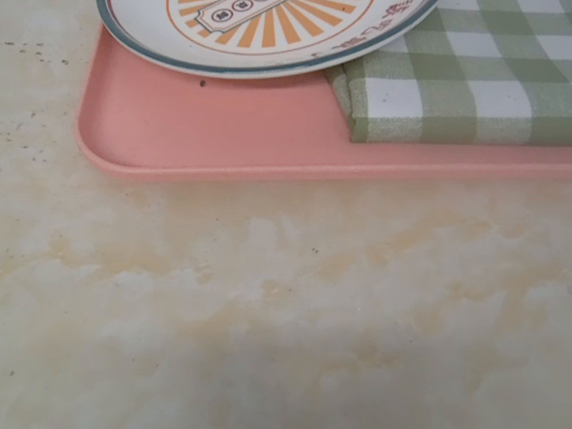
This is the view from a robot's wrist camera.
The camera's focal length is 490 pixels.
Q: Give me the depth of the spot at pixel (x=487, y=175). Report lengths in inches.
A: 8.8 in
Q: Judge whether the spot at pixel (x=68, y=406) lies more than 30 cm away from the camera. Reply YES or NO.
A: NO
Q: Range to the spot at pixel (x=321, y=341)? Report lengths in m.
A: 0.185 m
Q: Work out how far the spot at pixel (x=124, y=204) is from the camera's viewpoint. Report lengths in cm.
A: 21.2 cm
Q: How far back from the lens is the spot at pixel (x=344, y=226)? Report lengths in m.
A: 0.212 m
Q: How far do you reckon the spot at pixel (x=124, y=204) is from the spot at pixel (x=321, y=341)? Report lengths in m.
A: 0.101 m
